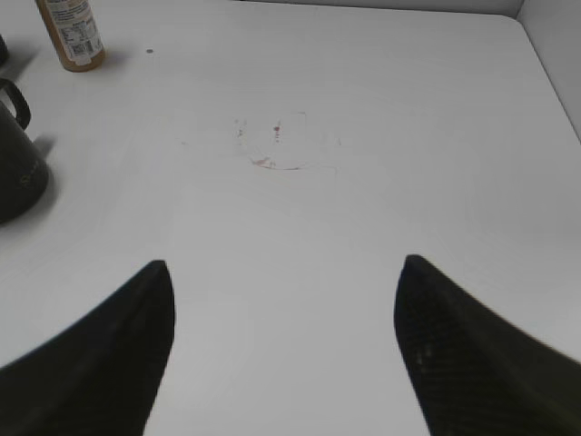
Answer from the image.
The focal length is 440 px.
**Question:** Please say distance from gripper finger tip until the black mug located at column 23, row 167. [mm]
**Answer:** Approximately 337 mm.

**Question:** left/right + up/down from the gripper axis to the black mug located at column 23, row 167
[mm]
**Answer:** Go 214 mm to the left and 55 mm down.

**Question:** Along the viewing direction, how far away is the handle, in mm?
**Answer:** Roughly 428 mm from the viewpoint.

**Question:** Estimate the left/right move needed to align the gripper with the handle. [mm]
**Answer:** 246 mm to the left, approximately.

